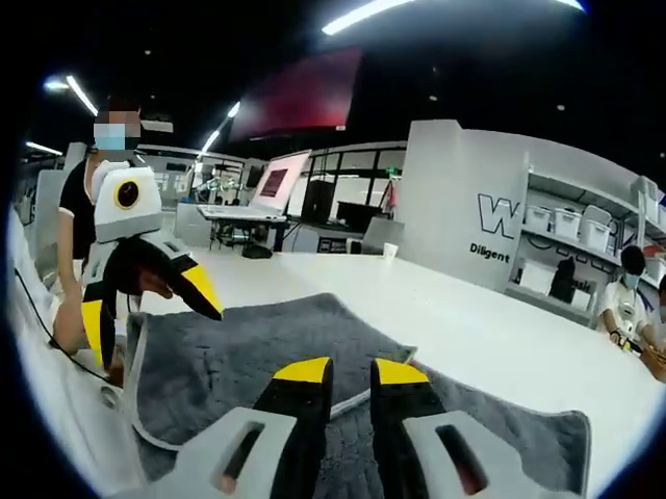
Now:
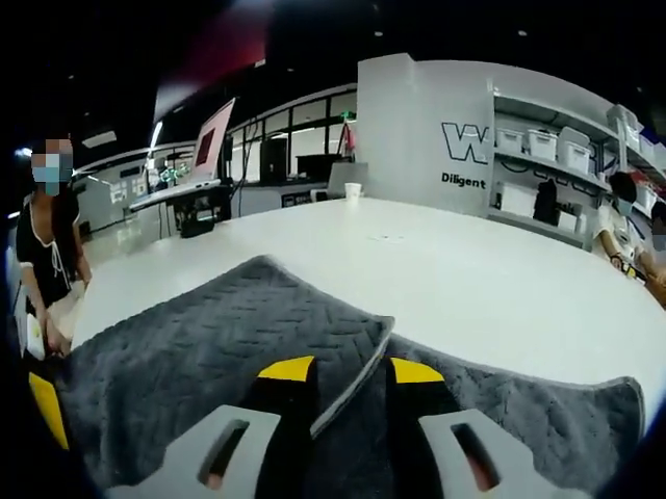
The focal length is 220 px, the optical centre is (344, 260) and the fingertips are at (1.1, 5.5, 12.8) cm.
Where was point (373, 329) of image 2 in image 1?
[402, 353]
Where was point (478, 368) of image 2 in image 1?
[464, 386]
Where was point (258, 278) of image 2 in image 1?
[326, 308]
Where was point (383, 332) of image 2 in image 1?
[408, 356]
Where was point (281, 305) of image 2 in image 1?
[344, 329]
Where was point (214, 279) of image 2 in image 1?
[290, 301]
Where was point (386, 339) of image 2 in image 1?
[407, 361]
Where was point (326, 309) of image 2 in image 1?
[375, 337]
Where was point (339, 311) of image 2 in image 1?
[384, 340]
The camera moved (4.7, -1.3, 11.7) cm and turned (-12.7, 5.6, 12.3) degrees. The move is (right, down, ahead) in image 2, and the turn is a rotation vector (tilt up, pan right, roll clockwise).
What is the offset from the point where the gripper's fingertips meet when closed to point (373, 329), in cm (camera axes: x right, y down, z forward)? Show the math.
In image 1: (402, 353)
Lens distortion: too large to triangulate
Depth by eye ≈ 18.0 cm
Right of the camera ≈ 2.4 cm
Down from the camera ≈ 5.9 cm
From the fingertips = (right, down, depth) - fingertips = (2.4, 5.9, 18.0) - (1.1, 5.5, 12.8) = (1.3, 0.4, 5.2) cm
Between the fingers? no
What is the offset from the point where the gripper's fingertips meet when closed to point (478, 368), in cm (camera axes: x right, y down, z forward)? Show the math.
In image 1: (464, 386)
Lens distortion: too large to triangulate
Depth by eye ≈ 13.7 cm
Right of the camera ≈ 10.7 cm
Down from the camera ≈ 8.7 cm
From the fingertips = (right, down, depth) - fingertips = (10.7, 8.7, 13.7) - (1.1, 5.5, 12.8) = (9.6, 3.2, 0.9) cm
Between the fingers? no
